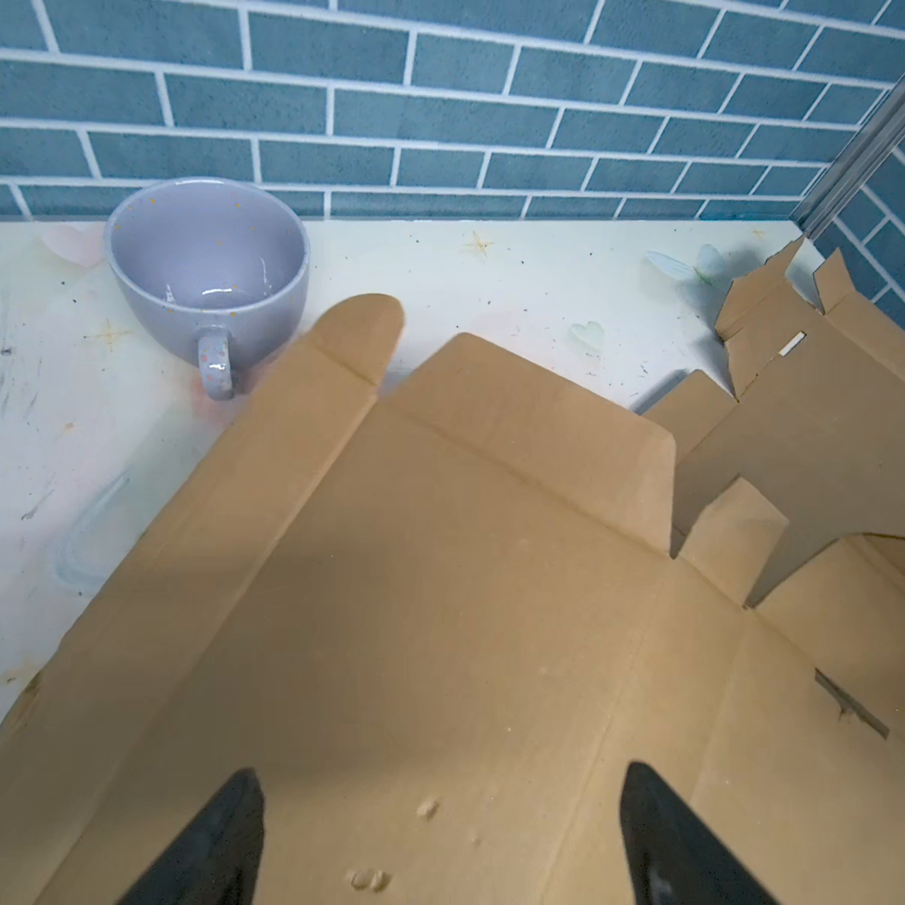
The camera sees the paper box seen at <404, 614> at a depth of 20.2 cm.
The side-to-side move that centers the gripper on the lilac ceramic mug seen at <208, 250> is 16.1 cm to the left.
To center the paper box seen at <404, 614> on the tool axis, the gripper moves 1.1 cm to the left and 4.3 cm down.
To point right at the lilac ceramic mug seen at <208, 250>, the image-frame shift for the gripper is up.
